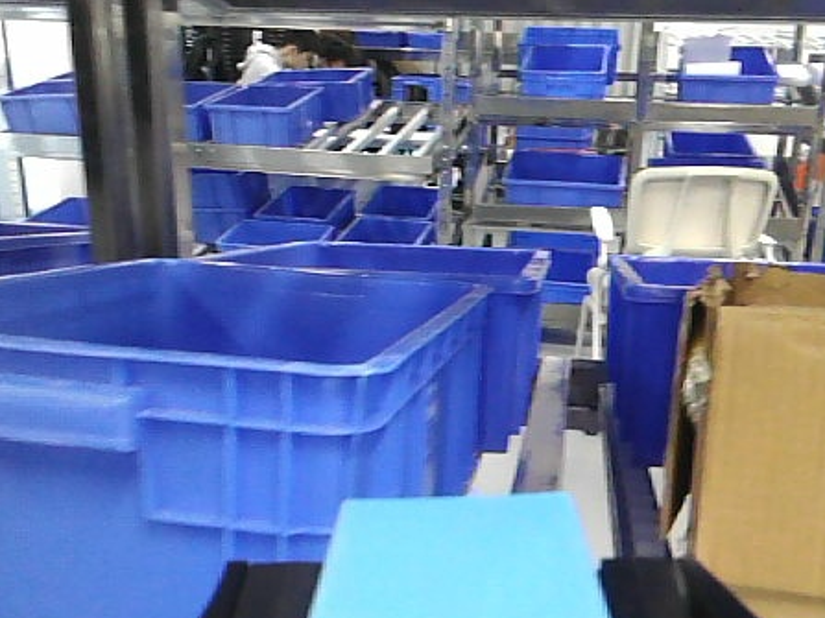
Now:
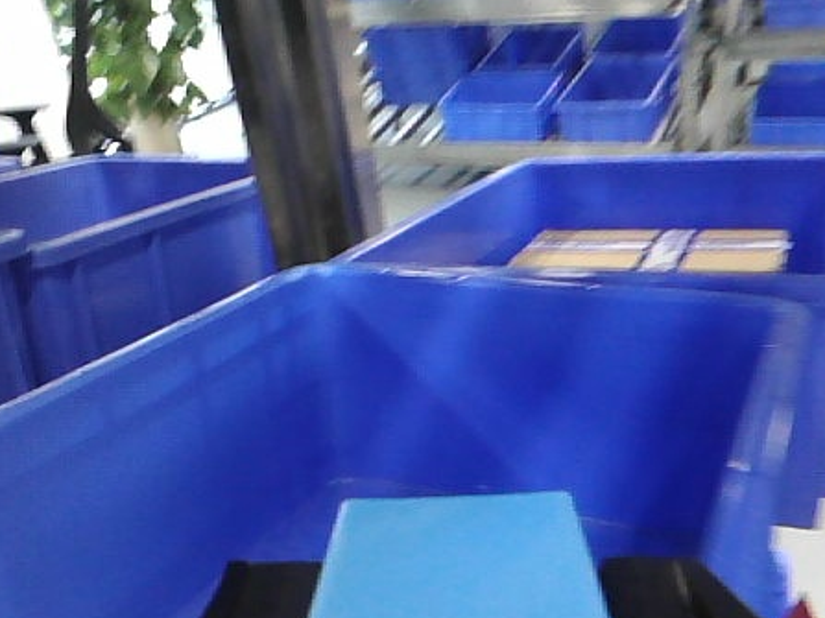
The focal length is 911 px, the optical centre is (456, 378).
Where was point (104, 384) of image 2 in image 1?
[24, 286]
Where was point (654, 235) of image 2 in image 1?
hidden
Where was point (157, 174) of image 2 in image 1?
out of view
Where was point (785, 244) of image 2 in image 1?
hidden
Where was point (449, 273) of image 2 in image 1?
[263, 269]
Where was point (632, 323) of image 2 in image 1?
[390, 300]
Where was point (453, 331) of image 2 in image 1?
[264, 307]
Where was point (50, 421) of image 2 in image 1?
out of view
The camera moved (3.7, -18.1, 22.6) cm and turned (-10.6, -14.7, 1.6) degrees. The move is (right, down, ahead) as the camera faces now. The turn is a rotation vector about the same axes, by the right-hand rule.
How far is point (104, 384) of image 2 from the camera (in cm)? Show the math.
Match in image 1: (24, 286)
Lens distortion: small
With the camera's turn undone = (24, 286) rotated by (10.6, 14.7, -1.6) degrees = (271, 133)
Shift in y = 133 - 384 = -251 px
Pixels from centre = 133 - 378 = -245 px
Depth = (focal length × move down - pixels from centre × move ahead) / shift = (911 × (-18.1) - (-245) × 22.6) / (-251) = (-16489.1 - (-5537)) / (-251) = -10952.1 / (-251) = 43.6 cm
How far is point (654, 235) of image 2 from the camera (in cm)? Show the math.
Match in image 1: hidden, so can't triangulate
Depth by eye ≈ 89.5 cm
